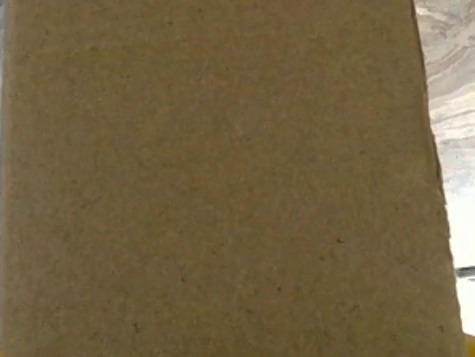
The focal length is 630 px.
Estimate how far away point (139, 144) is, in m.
0.073
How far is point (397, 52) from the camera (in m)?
0.075
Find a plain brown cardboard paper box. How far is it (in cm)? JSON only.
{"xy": [229, 311], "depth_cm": 6.8}
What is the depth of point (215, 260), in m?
0.069
